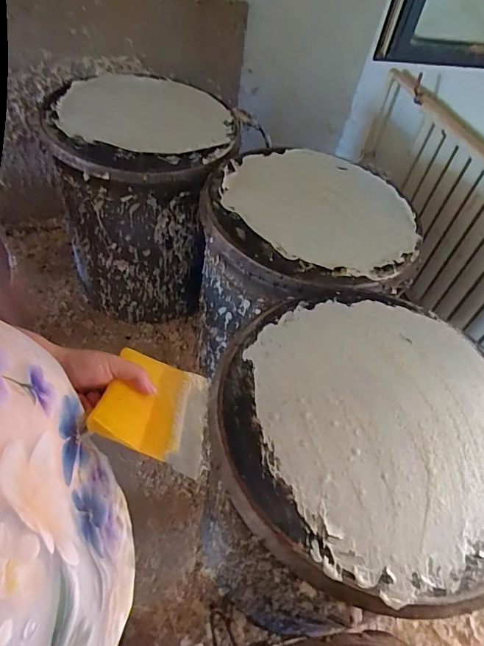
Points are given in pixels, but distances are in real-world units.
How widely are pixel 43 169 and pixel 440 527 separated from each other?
1.78 m

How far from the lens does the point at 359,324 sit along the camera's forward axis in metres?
0.89

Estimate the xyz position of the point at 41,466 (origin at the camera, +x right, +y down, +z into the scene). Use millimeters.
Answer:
(-141, 101, 312)

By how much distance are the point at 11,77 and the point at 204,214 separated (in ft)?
3.09

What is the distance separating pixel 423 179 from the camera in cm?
166.5

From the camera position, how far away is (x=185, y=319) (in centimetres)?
170.2

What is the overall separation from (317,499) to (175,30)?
152.7 centimetres

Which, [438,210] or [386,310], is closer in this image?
[386,310]

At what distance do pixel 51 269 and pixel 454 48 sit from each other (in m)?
1.54

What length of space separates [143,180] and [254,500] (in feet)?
2.77

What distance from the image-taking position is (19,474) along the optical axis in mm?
290

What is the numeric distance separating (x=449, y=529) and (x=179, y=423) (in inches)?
18.71

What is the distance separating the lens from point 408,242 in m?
1.10

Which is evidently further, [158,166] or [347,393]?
[158,166]

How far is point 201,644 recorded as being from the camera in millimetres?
1103

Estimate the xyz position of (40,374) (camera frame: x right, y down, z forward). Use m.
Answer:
(-0.150, 0.038, 0.329)

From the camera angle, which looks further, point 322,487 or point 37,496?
point 322,487

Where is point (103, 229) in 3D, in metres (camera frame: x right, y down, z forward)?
(-0.418, -0.283, 1.333)

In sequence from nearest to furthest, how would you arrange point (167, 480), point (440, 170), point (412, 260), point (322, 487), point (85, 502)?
point (85, 502)
point (322, 487)
point (412, 260)
point (167, 480)
point (440, 170)

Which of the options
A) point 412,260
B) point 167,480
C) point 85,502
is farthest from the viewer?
point 167,480

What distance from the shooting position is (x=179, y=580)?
3.924ft

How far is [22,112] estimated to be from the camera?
1.56 m

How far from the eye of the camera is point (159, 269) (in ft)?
4.83
